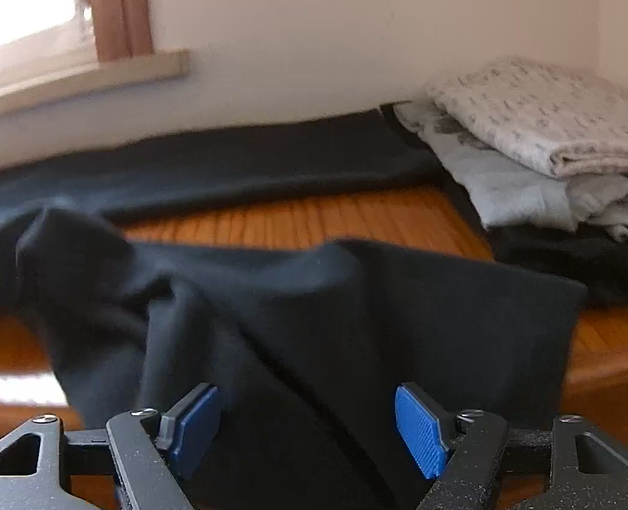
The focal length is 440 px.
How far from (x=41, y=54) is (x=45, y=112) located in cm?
14.0

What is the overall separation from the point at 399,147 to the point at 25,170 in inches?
18.36

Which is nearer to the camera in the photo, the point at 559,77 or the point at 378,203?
the point at 378,203

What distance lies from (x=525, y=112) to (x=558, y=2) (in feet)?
0.978

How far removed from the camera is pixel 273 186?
1.267 feet

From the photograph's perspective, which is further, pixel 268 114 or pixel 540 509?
pixel 268 114

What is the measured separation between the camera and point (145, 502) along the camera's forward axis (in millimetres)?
58

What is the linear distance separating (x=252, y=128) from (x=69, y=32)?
363 mm

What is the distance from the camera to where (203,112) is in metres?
0.572

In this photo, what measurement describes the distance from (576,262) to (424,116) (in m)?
0.303

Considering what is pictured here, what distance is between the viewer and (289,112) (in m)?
0.580

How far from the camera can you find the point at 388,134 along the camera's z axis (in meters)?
0.492

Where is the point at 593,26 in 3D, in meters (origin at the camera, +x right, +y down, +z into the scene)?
(0.419, -0.349, 0.519)

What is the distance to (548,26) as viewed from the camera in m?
0.525

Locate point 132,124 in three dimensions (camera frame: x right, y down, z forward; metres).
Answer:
(-0.247, -0.182, 0.569)

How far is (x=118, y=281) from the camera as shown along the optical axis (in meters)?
0.208

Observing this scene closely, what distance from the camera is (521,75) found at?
0.484 metres

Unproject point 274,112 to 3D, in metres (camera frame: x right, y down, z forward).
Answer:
(-0.052, -0.189, 0.579)

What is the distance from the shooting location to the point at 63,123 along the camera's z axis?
1.822ft

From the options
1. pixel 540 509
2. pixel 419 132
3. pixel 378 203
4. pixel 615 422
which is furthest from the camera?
pixel 419 132

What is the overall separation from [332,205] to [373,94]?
0.276 m

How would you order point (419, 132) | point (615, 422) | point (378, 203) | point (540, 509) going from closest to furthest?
point (540, 509) < point (615, 422) < point (378, 203) < point (419, 132)

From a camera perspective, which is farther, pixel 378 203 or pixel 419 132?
pixel 419 132
